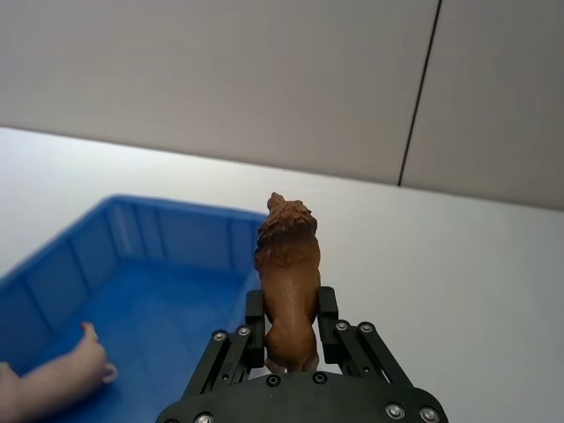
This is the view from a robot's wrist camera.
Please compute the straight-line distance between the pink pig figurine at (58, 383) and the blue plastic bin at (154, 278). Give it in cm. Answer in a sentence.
The distance separating the pink pig figurine at (58, 383) and the blue plastic bin at (154, 278) is roughly 12.8 cm.

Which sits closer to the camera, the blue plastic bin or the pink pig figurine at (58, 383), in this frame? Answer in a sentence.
In this photo, of the blue plastic bin and the pink pig figurine at (58, 383), the one closer to the camera is the pink pig figurine.

